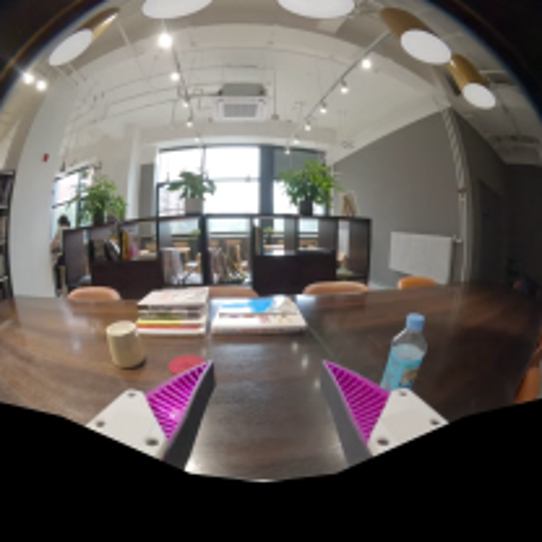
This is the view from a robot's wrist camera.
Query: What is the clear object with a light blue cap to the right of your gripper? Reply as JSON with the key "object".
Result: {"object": "plastic bottle"}
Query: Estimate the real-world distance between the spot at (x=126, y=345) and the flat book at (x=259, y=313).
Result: 43 cm
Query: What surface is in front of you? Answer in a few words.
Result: A dark wooden table
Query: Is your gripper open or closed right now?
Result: Your gripper is open, with a wide gap between its two fingers.
